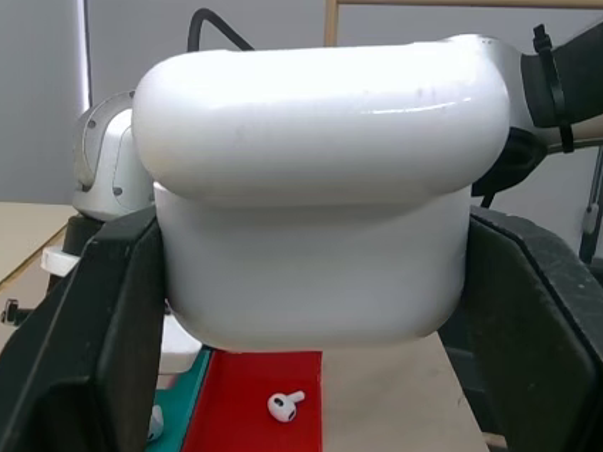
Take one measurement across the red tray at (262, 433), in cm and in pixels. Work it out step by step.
Real size ≈ 7.3 cm
Edges: (187, 432), (320, 434)
Size in pixels = √((320 − 187)² + (434 − 432)²) = 133 px
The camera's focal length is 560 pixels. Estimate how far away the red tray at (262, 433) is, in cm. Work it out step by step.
Distance = focal length × real size / size in pixels = 560 × 7.3 / 133 = 30.7 cm
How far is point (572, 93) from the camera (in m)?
0.29
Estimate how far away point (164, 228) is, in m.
0.09
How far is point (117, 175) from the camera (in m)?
0.31
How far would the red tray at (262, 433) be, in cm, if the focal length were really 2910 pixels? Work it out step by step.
Distance = focal length × real size / size in pixels = 2910 × 7.3 / 133 = 159.7 cm
